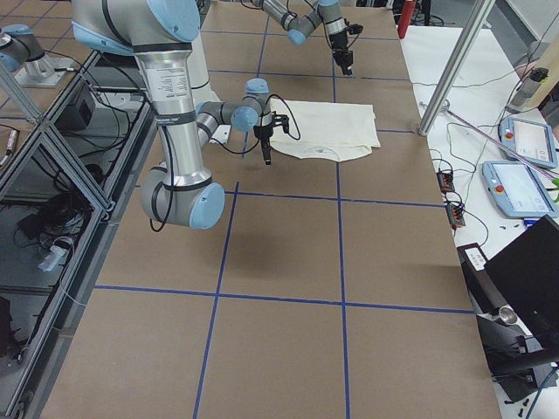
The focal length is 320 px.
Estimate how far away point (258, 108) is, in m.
1.048
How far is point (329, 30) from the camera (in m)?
1.343
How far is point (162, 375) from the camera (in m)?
0.892
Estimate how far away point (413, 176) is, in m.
1.305
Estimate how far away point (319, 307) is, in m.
0.999
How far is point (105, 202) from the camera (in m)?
2.126
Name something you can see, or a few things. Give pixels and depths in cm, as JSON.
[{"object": "grey aluminium frame post", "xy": [479, 15], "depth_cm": 102.1}, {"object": "white-tipped reacher grabber stick", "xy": [472, 126], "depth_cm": 158.8}, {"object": "small orange-black electronics module", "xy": [445, 180], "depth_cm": 138.3}, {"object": "red cylinder", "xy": [407, 13], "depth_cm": 199.0}]
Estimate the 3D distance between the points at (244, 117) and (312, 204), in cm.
41.9
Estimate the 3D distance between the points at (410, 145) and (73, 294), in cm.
197.0
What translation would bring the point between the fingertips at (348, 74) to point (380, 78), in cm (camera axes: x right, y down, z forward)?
22.2, -8.0, 24.3
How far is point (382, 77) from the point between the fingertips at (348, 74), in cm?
35.0
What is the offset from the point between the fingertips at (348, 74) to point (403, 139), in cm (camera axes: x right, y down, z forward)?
24.6, 29.4, -1.6
